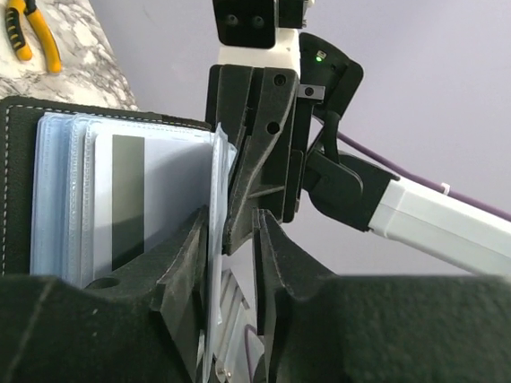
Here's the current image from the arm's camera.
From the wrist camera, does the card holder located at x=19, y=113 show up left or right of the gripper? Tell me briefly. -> Looks like left.
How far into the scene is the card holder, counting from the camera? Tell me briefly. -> It's about 11.8 cm away.
